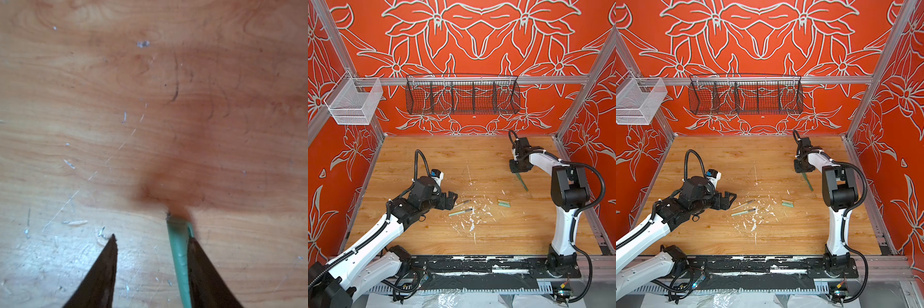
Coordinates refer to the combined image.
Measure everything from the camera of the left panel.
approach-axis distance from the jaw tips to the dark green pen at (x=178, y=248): 1.2 cm
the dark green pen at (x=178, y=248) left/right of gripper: right
